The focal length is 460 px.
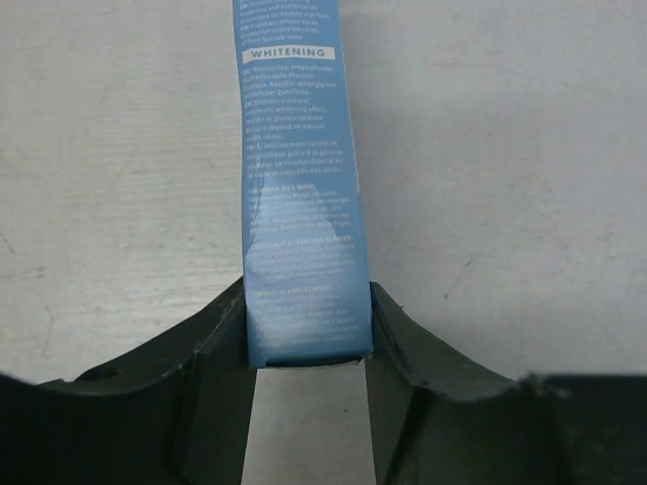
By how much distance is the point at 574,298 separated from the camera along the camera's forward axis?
0.20 meters

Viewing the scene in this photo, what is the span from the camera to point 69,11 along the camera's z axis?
229 mm

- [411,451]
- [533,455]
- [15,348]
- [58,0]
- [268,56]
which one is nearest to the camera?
[533,455]

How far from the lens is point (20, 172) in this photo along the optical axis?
0.21 meters

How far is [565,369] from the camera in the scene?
0.19 m

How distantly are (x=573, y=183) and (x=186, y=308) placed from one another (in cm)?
18.3

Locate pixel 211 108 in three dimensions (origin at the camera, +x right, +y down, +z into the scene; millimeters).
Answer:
(-53, -63, 218)

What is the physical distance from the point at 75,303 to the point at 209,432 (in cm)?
14.3

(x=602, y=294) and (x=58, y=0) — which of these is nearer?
(x=602, y=294)

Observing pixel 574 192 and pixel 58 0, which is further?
pixel 58 0

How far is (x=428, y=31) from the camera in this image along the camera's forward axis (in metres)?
0.23

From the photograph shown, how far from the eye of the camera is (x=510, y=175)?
0.691 ft

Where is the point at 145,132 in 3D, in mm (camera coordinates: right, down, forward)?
(-83, -52, 215)

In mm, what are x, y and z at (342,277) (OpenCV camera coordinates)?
(5, 9, 116)

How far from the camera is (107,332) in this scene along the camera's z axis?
196 mm

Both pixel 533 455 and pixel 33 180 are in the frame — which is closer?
pixel 533 455

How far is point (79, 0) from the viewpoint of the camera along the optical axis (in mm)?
230

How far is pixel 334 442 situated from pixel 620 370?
125mm

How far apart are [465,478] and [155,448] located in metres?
0.04

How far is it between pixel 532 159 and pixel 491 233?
0.137 feet

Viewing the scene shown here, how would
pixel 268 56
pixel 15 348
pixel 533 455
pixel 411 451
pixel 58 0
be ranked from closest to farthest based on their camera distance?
1. pixel 533 455
2. pixel 411 451
3. pixel 268 56
4. pixel 15 348
5. pixel 58 0

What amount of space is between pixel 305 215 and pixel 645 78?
0.20m

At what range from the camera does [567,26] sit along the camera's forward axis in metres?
0.23
